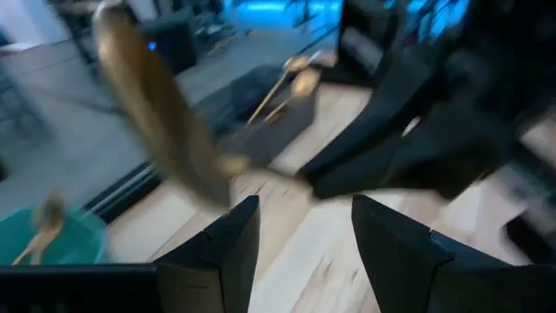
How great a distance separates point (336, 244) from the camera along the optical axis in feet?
1.02

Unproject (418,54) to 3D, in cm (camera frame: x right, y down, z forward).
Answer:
(6.7, -5.1, 13.7)

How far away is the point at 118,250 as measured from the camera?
0.34m

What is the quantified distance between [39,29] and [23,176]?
273.8 centimetres

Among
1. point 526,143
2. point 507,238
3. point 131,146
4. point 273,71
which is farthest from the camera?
point 131,146

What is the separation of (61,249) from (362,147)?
360 mm

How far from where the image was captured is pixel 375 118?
0.443ft

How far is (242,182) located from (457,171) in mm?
314

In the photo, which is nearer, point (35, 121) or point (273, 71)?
point (273, 71)

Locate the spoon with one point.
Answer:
[161,122]

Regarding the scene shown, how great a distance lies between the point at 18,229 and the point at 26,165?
7.800 ft

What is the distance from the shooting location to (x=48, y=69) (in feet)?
12.08

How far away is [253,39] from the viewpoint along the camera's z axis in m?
3.80

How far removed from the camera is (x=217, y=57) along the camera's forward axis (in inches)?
134.18

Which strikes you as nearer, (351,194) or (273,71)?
(351,194)

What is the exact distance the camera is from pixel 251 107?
1.839 feet

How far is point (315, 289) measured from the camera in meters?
0.28

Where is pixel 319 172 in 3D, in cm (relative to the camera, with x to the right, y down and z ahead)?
(1.8, 0.6, 12.9)
